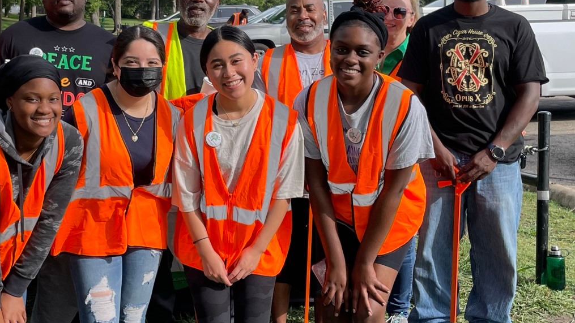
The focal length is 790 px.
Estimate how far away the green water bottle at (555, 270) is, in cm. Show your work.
Opposite edges: (555, 245), (555, 290)
Real size ≈ 27.5 cm
Apparent size = 290 − 245 = 45 px
Depth = focal length × real size ÷ apparent size = 790 × 27.5 ÷ 45 = 482.8 cm
